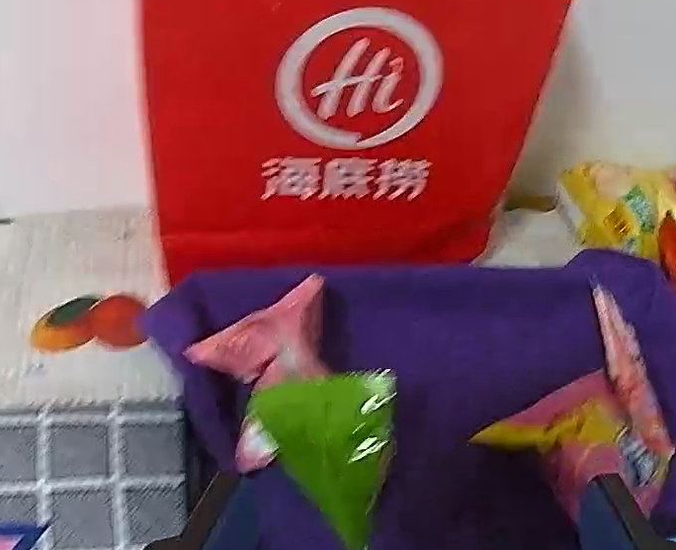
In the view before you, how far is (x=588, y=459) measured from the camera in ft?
0.868

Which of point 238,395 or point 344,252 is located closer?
point 238,395

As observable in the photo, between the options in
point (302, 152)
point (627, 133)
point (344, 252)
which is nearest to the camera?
point (302, 152)

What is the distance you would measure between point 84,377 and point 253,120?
0.178 metres

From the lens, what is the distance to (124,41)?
0.377m

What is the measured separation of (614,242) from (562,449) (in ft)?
0.748

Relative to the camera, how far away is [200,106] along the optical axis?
30.4 cm

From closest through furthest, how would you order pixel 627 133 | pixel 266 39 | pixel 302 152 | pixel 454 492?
pixel 266 39 → pixel 454 492 → pixel 302 152 → pixel 627 133

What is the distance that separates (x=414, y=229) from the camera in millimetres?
391

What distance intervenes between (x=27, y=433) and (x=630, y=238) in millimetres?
438

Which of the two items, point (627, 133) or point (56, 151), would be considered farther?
point (627, 133)

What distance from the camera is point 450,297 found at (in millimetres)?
386

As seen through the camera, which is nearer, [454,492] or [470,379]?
[454,492]

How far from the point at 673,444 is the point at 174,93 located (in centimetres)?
36.2

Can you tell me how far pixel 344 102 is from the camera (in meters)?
0.316

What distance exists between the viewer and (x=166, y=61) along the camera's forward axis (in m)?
0.282

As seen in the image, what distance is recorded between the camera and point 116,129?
1.381ft

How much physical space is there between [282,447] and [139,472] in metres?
0.083

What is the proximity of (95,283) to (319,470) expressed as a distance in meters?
0.224

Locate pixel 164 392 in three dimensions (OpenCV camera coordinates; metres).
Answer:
(-0.101, 0.066, 0.338)

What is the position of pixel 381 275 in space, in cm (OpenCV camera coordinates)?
(2.7, 0.0, 37.7)

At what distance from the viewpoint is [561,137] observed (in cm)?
51.5

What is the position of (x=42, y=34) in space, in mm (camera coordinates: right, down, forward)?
(-203, -164, 356)
